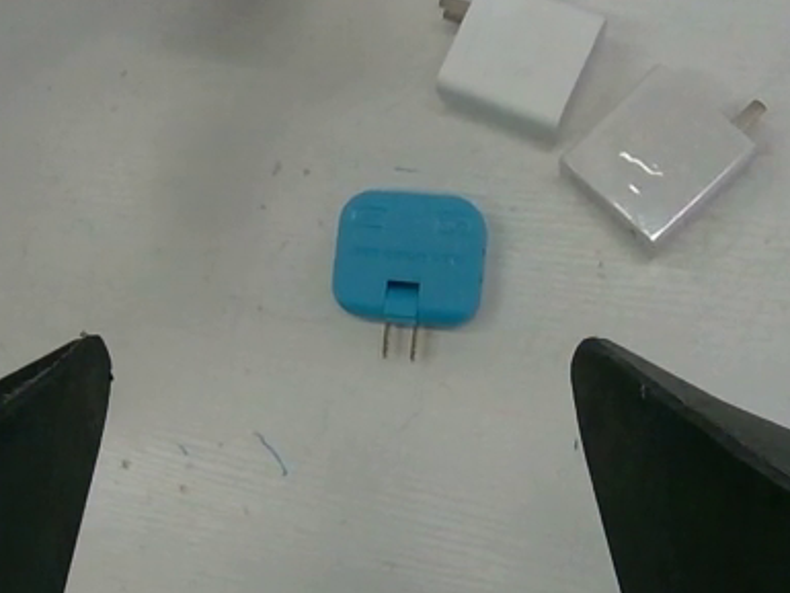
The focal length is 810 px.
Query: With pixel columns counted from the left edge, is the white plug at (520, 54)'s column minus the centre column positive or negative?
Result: Positive.
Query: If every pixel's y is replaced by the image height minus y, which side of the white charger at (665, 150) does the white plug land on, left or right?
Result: Left.
